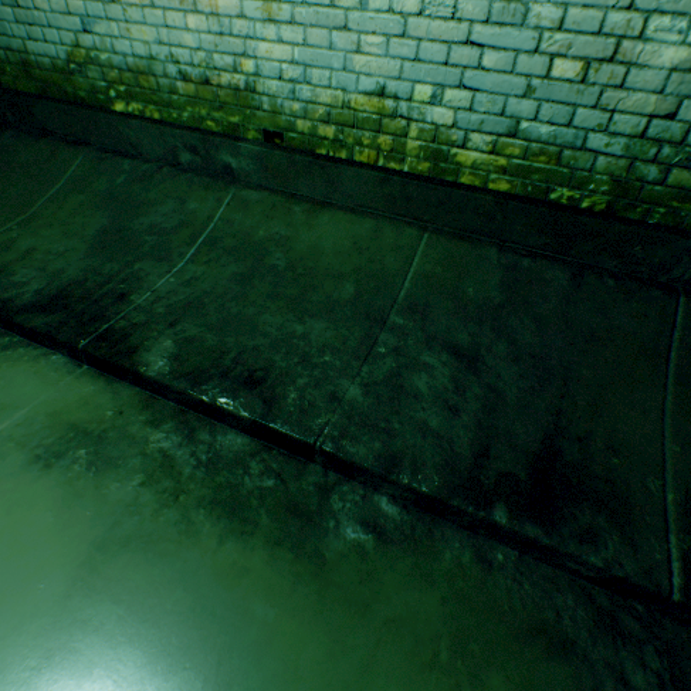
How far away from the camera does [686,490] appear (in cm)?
167

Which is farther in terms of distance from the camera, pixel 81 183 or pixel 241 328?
pixel 81 183

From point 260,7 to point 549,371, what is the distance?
92.8 inches

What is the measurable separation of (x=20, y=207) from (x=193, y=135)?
4.17 feet

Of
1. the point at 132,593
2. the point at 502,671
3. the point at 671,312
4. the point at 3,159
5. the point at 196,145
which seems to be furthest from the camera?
the point at 3,159

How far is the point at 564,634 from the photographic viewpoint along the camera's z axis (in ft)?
4.76

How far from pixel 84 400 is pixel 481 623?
1.81m

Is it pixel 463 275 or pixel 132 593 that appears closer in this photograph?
pixel 132 593

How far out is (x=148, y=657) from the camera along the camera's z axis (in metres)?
1.39

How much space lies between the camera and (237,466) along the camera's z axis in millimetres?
1865

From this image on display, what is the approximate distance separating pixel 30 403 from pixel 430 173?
224cm

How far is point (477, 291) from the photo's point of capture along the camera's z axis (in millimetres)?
2261

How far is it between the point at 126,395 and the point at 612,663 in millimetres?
2060

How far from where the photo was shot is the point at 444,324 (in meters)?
2.20

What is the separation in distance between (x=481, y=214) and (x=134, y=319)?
73.5 inches

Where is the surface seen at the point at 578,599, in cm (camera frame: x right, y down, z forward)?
(77, 83, 153)

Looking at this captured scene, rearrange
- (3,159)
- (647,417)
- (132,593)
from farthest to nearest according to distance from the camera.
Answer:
(3,159)
(647,417)
(132,593)

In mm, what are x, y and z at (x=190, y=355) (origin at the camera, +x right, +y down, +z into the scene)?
(-712, 38, 2138)

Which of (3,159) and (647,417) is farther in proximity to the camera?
(3,159)

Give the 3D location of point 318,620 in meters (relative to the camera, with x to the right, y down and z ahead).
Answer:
(-0.08, 0.84, 1.47)

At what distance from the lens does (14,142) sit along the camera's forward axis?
3.36 m

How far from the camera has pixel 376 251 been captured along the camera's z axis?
2452 mm

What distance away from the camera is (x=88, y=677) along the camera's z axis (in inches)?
53.1
